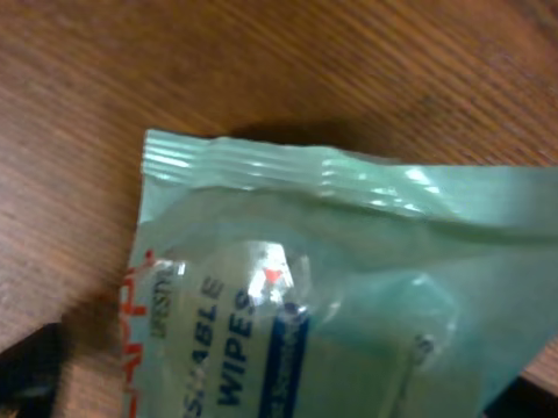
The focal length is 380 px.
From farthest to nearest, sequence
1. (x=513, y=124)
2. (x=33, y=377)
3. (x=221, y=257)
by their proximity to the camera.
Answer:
(x=513, y=124), (x=33, y=377), (x=221, y=257)

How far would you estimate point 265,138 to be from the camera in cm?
8.9

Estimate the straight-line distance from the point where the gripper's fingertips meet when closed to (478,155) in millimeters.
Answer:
75

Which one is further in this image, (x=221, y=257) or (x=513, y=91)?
(x=513, y=91)

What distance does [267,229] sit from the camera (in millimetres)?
55

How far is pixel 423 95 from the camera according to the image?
9.1 cm

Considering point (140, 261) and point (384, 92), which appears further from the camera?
point (384, 92)

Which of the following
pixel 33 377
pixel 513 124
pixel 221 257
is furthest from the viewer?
pixel 513 124

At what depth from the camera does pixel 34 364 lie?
0.244ft

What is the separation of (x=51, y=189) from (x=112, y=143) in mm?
19

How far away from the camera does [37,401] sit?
7.7 centimetres

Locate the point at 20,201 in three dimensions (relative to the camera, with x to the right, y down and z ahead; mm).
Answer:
(-62, -2, 85)

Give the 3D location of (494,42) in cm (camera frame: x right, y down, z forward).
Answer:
(4.9, -3.8, 9.0)

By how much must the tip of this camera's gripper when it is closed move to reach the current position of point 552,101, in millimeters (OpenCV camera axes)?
(74, -60, 1)

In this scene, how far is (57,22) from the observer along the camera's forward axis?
0.251ft

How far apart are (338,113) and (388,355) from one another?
0.057 m

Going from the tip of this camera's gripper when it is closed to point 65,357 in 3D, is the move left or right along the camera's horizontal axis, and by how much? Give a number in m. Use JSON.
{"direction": "left", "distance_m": 0.045}

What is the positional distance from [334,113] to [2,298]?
9.5 cm

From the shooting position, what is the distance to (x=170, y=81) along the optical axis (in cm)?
8.3

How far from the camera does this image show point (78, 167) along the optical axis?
85 mm

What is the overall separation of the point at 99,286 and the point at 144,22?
6.4cm

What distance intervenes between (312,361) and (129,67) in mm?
71

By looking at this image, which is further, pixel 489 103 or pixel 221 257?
pixel 489 103

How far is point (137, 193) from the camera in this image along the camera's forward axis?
8.8 cm

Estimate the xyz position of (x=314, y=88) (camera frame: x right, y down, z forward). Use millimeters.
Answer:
(8, -28, 87)

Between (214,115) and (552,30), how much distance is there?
0.262 ft
